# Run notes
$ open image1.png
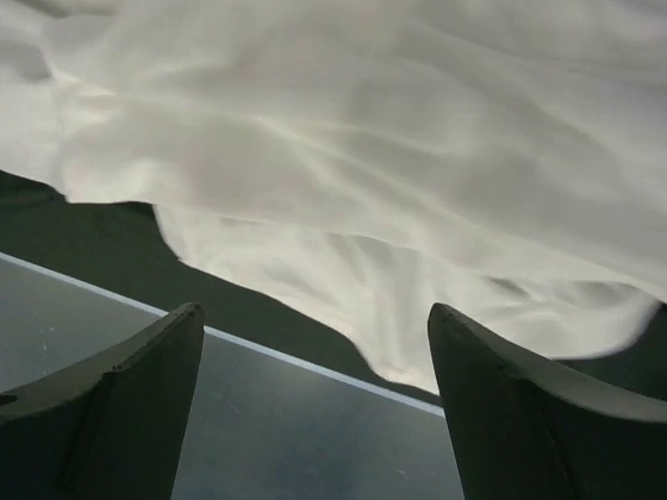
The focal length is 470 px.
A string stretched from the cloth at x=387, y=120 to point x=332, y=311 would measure 105mm.
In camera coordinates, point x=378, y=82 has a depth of 185mm.
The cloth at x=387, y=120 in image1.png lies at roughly 191mm from the camera.
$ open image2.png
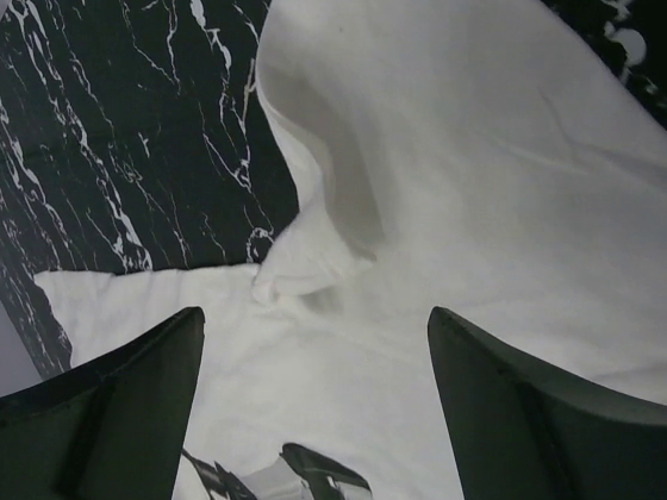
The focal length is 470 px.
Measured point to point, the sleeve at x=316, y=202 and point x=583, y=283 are 108mm apart.
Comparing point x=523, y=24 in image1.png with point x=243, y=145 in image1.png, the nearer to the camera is point x=523, y=24 in image1.png.
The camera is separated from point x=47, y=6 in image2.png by 299mm.
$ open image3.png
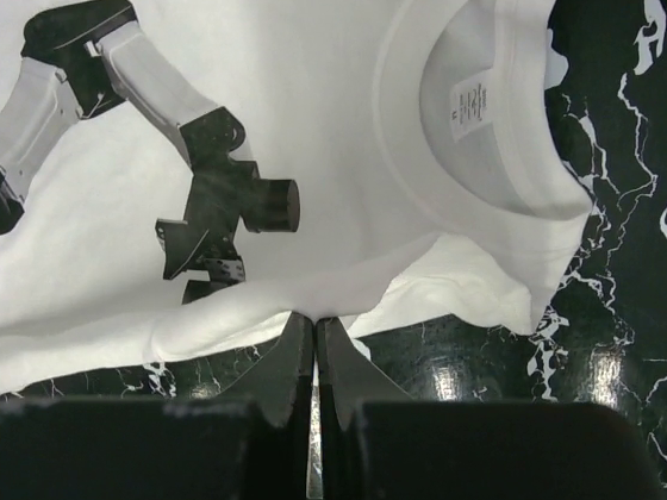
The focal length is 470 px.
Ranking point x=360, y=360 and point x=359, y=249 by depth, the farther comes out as point x=359, y=249.
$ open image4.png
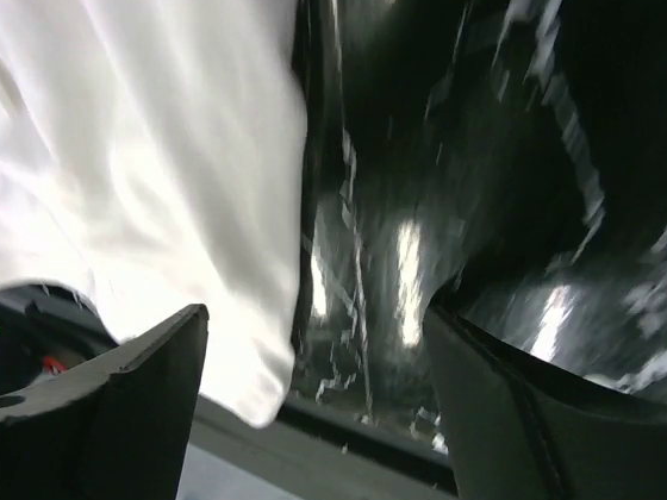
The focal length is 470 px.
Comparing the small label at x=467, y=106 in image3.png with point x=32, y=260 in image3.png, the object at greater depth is point x=32, y=260 in image3.png.
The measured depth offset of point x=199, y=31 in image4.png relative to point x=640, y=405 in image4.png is 43mm.
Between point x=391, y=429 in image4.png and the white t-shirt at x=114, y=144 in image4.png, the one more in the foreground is the white t-shirt at x=114, y=144 in image4.png.
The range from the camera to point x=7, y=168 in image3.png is 313mm.
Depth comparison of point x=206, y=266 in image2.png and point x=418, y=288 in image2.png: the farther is point x=206, y=266 in image2.png.
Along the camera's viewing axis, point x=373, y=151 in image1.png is 194mm out.
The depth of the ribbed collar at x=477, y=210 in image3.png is 288mm.
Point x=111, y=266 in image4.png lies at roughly 185mm from the camera.
